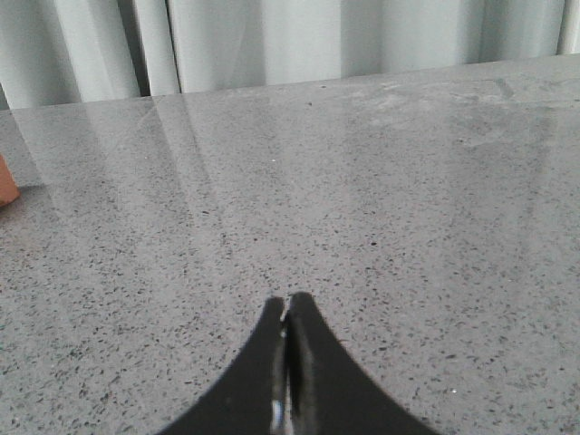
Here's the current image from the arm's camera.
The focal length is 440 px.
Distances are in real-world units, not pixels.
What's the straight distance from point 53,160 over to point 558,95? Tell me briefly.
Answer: Around 55.5cm.
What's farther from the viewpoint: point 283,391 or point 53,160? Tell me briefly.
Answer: The farther one is point 53,160.
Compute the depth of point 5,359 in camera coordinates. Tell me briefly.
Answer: About 22.9cm from the camera.
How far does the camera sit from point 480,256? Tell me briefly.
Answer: Around 25.8cm.
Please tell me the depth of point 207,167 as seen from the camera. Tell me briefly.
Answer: Its depth is about 42.6cm.
